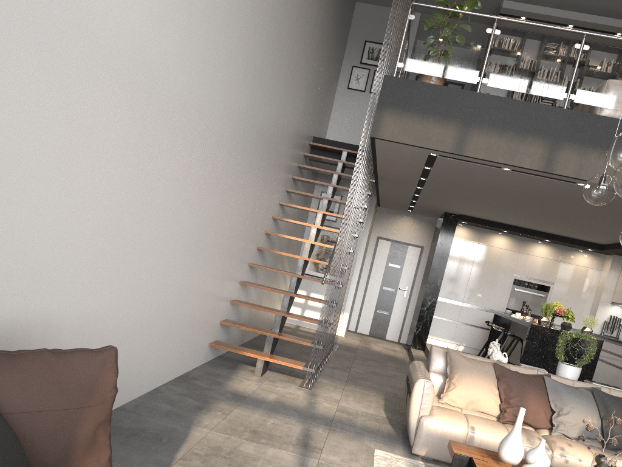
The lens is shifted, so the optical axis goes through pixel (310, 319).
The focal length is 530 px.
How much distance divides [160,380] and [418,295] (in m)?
7.45

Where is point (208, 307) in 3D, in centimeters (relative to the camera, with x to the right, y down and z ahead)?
(-104, -12, 537)

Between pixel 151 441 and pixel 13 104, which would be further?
pixel 151 441

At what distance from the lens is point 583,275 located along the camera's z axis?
9575 mm

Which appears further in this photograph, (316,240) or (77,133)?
(316,240)

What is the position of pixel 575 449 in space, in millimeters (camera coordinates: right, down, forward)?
(2051, 998, 4122)

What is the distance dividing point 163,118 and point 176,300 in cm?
152

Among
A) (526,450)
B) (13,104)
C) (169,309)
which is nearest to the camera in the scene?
(13,104)

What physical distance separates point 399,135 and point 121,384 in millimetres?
3495

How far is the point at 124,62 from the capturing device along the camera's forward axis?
2.89 metres

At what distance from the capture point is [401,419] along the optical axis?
17.3 feet

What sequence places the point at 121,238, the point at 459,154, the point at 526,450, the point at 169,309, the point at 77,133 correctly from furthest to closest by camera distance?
the point at 459,154 > the point at 169,309 > the point at 526,450 > the point at 121,238 > the point at 77,133

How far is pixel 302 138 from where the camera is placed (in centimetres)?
788

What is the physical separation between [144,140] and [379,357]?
238 inches

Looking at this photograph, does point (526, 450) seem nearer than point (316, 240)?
Yes

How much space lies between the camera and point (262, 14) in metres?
4.88

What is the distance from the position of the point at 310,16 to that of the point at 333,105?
3.24 m

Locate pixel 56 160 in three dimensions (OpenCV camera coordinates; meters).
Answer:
(-1.21, -0.76, 2.54)

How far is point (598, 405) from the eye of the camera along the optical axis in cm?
454

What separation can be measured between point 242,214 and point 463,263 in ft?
17.8

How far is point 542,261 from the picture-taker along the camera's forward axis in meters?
9.65

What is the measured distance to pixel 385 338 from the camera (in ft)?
36.8

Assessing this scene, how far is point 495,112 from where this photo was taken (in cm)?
510
